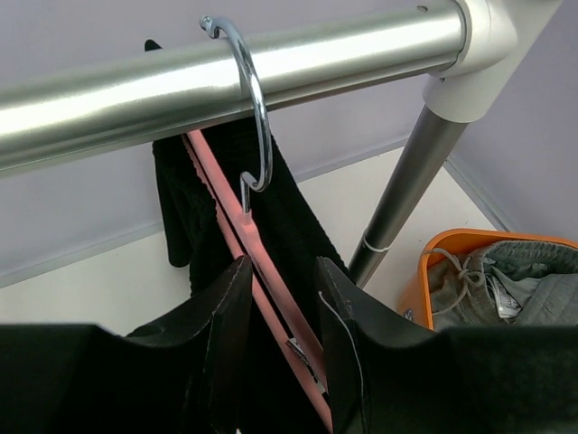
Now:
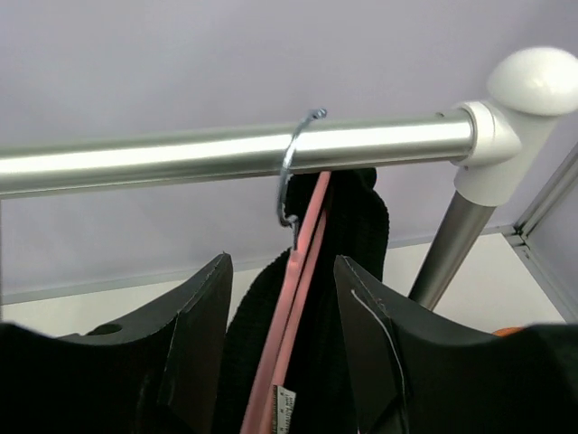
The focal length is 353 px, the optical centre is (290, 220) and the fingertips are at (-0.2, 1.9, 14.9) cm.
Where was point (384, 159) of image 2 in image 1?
[361, 79]
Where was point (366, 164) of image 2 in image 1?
[339, 88]
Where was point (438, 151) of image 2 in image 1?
[423, 60]
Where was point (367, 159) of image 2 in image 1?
[341, 82]
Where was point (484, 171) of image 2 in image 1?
[466, 80]
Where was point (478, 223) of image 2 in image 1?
[448, 145]
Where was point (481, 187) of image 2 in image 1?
[460, 101]
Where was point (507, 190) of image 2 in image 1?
[487, 101]
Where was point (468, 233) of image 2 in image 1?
[437, 158]
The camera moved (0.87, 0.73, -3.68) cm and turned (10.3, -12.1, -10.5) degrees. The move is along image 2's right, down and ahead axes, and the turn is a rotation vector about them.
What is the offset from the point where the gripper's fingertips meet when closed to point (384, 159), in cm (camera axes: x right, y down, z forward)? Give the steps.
In image 1: (361, 79)
Lens distortion: small
With the camera's turn undone = (361, 79) rotated by (-10.3, 12.1, 10.5) degrees = (457, 163)
Parallax in x = 457 - 384 = 73 px
Pixels from centre = 457 - 290 = 167 px
Depth = (focal length * move right - pixels from centre * move ahead) / parallax = (353 * 0.87 - 167 * (-3.68)) / 73 = (307.11 - (-614.56)) / 73 = 921.67 / 73 = 12.6 cm
Right of the camera = (x - centre x) * depth / focal length = (384 - 290) * 12.6 / 353 = 3.4 cm
Down from the camera = (y - centre y) * depth / focal length = (159 - 220) * 12.6 / 353 = -2.2 cm
Offset = (right, down, depth) - fingertips = (3.4, -2.2, 12.6) - (-0.2, 1.9, 14.9) = (3.6, -4.1, -2.3) cm
Would closing now pinch that exact spot? no
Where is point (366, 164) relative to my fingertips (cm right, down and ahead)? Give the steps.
In image 1: (339, 88)
Lens distortion: small
With the camera's turn undone = (339, 88) rotated by (-10.3, 12.1, 10.5) degrees = (432, 169)
Parallax in x = 432 - 366 = 66 px
Pixels from centre = 432 - 290 = 142 px
Depth = (focal length * move right - pixels from centre * move ahead) / parallax = (353 * 0.87 - 142 * (-3.68)) / 66 = (307.11 - (-522.56)) / 66 = 829.67 / 66 = 12.6 cm
Right of the camera = (x - centre x) * depth / focal length = (366 - 290) * 12.6 / 353 = 2.7 cm
Down from the camera = (y - centre y) * depth / focal length = (164 - 220) * 12.6 / 353 = -2.0 cm
Offset = (right, down, depth) - fingertips = (2.7, -2.0, 12.6) - (-0.2, 1.9, 14.9) = (2.9, -3.9, -2.3) cm
Would closing now pinch that exact spot? no
